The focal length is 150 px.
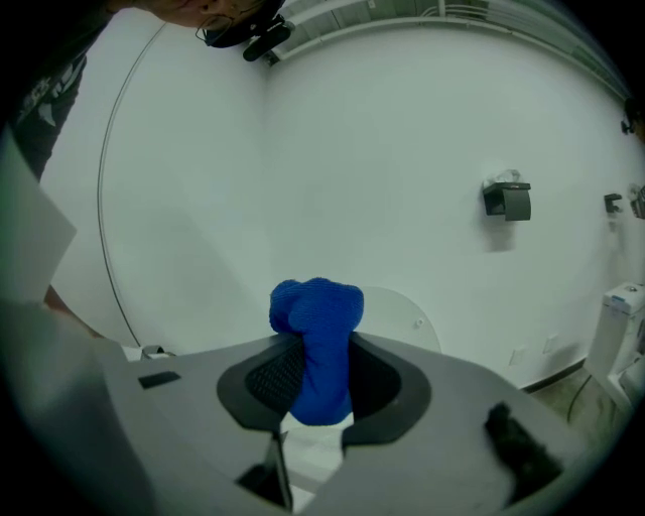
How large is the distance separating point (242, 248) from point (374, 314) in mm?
649

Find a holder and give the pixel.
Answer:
(508, 199)

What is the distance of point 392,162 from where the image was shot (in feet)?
1.785

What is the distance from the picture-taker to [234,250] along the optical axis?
2.121 ft

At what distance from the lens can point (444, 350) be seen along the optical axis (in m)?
0.495

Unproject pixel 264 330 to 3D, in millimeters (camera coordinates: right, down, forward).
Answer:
(-326, 397, 749)

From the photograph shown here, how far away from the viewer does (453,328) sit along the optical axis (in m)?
0.482

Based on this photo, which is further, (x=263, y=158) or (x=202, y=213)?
(x=263, y=158)

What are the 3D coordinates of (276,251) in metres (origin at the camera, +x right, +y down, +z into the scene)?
(-0.266, -0.031, 0.821)

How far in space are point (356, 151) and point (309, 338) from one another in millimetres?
751

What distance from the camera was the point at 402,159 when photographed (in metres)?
0.525

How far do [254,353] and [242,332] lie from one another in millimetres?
731

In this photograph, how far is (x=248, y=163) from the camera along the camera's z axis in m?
0.730

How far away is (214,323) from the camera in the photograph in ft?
1.688

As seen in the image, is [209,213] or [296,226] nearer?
[209,213]

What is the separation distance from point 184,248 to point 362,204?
718mm

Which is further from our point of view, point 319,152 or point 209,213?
point 319,152

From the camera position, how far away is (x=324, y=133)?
656 mm
